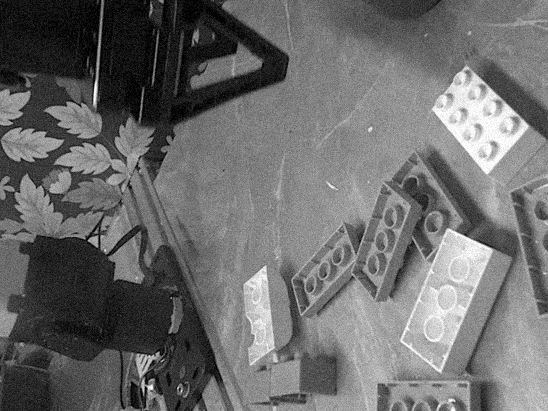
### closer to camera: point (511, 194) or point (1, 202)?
point (511, 194)

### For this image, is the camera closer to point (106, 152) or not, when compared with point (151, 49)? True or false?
false

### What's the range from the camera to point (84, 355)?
about 47.0 centimeters

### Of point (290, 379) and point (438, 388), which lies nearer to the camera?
point (438, 388)

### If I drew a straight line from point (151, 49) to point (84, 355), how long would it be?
about 31.5 centimeters

